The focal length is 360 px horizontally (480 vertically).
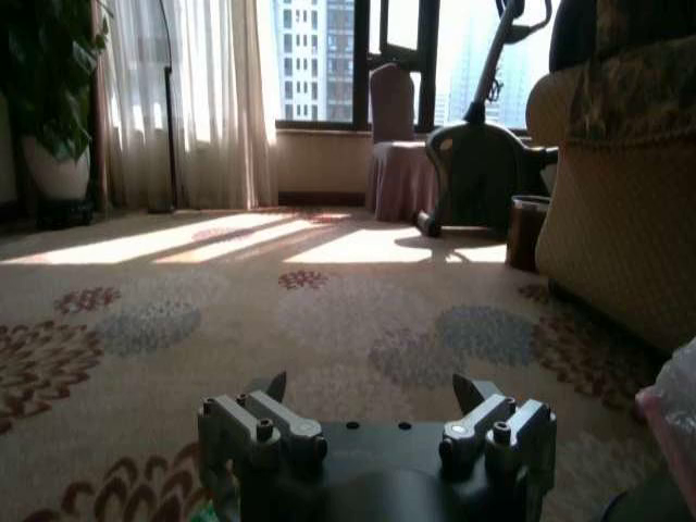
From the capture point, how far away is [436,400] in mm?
867

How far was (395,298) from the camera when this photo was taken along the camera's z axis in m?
1.39

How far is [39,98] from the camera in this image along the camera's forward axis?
75.50 inches

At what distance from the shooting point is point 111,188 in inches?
107.12

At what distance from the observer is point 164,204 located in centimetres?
275.8

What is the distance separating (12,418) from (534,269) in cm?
188.9

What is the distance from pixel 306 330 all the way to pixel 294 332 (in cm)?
3.9

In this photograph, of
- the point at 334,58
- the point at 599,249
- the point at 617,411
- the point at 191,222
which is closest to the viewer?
the point at 617,411

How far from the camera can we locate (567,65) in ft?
4.42

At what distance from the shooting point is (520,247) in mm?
1730

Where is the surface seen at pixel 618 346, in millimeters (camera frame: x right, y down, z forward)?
(842, 192, 1112)

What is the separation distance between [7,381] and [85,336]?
0.21 m

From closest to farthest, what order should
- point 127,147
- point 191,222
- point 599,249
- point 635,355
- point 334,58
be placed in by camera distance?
1. point 635,355
2. point 599,249
3. point 191,222
4. point 127,147
5. point 334,58

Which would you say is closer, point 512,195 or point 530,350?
point 530,350

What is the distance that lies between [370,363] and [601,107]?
2.885 ft

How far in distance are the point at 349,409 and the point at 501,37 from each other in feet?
7.29

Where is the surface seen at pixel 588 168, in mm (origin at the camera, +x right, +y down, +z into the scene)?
(861, -267, 1279)

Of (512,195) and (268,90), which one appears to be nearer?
(512,195)

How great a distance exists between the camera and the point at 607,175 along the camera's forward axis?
119.2 cm

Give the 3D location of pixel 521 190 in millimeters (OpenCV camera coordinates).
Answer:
(1143, -380, 2385)

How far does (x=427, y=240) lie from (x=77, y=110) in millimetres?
2156

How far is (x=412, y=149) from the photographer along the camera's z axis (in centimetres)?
258.7
